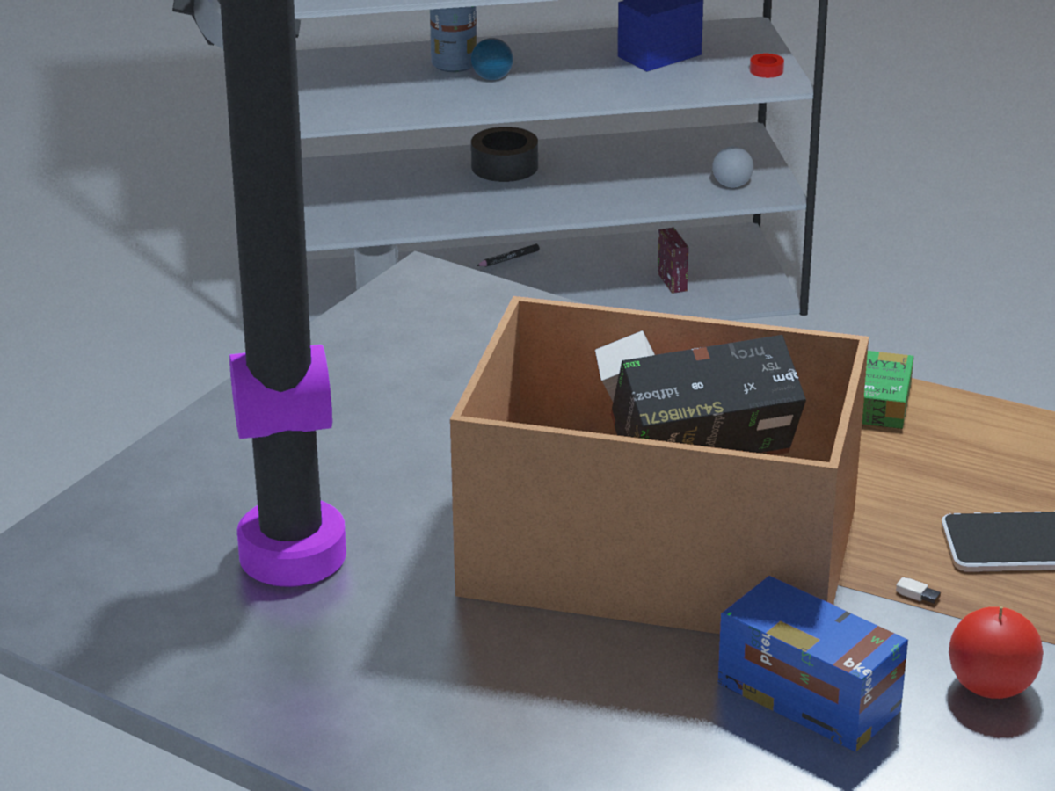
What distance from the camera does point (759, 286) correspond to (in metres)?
3.882

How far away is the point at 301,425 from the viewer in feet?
5.950

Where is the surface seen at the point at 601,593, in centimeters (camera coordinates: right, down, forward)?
(5.9, 15.8, 182.9)

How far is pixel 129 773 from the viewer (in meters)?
2.858

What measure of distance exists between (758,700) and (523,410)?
0.374 meters

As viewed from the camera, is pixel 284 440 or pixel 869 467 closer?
pixel 284 440

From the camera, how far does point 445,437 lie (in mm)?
2071

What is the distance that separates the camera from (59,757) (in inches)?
113.62

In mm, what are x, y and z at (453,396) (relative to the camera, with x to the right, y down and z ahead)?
(-69, 1, 2130)

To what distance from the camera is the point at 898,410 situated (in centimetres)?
206.5

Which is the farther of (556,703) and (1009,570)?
(1009,570)

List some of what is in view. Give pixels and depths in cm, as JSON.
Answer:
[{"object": "box", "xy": [812, 662], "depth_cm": 169.0}]

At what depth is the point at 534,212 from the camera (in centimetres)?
369.7

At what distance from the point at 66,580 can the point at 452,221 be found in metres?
1.850

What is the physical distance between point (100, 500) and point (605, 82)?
183.3 centimetres

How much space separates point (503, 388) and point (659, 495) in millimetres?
211

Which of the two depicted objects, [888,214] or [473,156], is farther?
[888,214]

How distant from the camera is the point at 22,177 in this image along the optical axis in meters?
4.283
